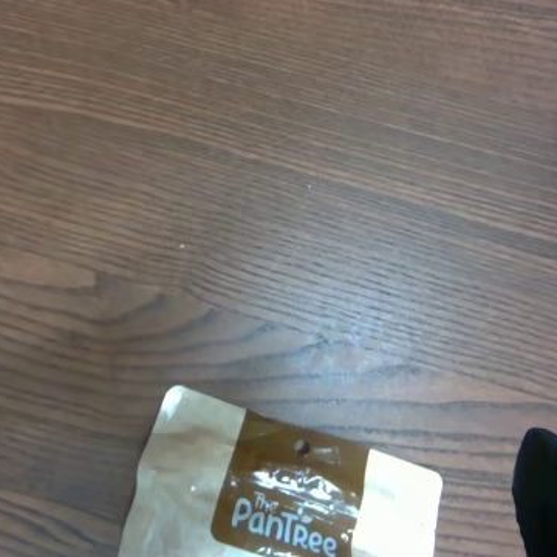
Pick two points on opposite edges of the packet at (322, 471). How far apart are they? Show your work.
Real size ~ 15.5 cm
Opposite edges: (138, 471), (430, 471)
Size in pixels = 430 - 138 = 292 px
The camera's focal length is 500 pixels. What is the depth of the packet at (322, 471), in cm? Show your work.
Depth = focal length * real size / size in pixels = 500 * 15.5 / 292 = 26.5 cm
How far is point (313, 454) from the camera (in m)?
0.260
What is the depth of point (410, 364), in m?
0.280
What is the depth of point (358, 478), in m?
0.258
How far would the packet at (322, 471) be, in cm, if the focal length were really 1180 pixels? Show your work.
Depth = focal length * real size / size in pixels = 1180 * 15.5 / 292 = 62.6 cm
